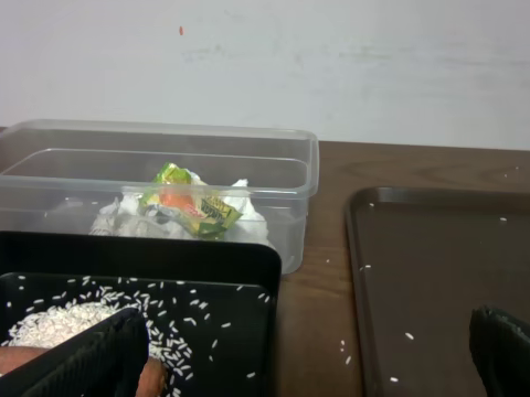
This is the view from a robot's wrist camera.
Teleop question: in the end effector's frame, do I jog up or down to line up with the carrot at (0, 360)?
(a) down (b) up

a

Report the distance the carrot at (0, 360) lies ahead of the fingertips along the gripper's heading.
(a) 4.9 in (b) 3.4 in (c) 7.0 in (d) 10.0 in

b

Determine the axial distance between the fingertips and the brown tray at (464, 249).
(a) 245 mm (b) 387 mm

a

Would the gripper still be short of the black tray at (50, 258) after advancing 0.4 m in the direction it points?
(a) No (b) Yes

a

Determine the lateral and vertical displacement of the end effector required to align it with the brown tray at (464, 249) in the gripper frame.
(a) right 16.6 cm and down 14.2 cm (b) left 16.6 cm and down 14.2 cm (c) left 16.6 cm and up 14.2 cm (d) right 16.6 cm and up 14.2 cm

a

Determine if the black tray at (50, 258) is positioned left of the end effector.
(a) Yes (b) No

a

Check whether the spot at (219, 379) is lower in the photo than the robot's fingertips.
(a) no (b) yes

b

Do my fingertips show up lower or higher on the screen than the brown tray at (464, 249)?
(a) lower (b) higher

a

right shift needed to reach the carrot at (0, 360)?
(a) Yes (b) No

b

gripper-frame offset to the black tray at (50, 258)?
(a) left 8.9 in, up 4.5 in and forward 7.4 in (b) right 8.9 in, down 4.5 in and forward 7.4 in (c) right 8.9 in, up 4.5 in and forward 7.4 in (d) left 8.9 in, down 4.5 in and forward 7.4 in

d

